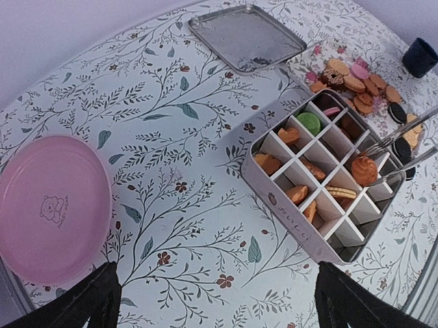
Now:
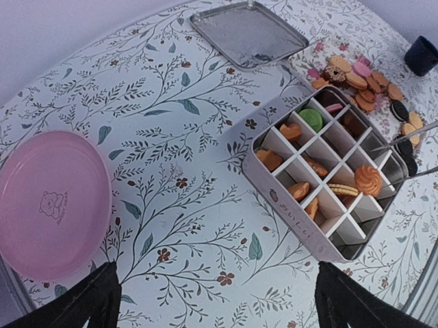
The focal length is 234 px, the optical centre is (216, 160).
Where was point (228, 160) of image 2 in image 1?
[227, 164]
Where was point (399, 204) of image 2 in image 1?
[397, 206]
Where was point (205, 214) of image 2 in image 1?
[205, 218]
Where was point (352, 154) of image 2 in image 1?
[350, 157]
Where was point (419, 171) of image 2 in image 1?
[417, 173]
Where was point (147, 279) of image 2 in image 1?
[147, 282]
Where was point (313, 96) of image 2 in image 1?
[311, 100]
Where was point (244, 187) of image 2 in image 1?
[243, 191]
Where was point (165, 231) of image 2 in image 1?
[165, 235]
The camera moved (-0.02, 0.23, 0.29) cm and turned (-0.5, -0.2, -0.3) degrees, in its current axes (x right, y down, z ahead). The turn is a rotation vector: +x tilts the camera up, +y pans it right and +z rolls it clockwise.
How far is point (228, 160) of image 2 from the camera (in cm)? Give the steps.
In image 1: (227, 164)
Lens distortion: small
With the camera's turn undone = (227, 164) rotated by (0.5, 0.2, 0.3) degrees = (228, 162)
Disparity in y = 162 − 160 = 2 px, too small to triangulate
Estimated depth ≈ 30.1 cm
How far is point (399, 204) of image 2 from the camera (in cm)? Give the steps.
In image 1: (397, 206)
Lens distortion: too large to triangulate
Estimated depth ≈ 29.7 cm
